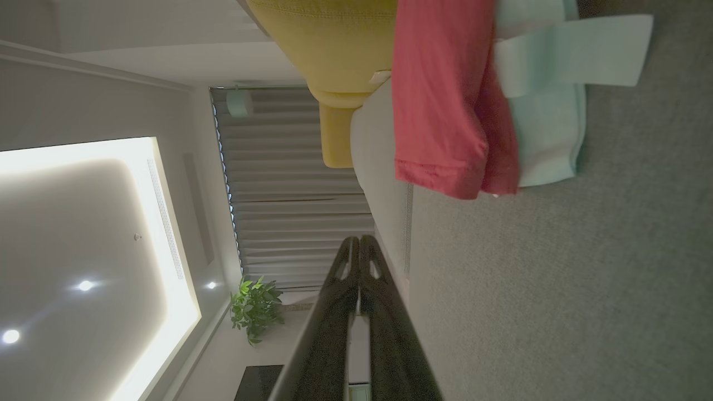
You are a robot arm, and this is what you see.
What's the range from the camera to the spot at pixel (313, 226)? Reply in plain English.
It's roughly 13.6 feet from the lens.

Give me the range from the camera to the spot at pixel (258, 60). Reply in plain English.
It's roughly 6.9 feet from the lens.

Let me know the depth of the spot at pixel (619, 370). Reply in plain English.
I'd say 0.4 feet.

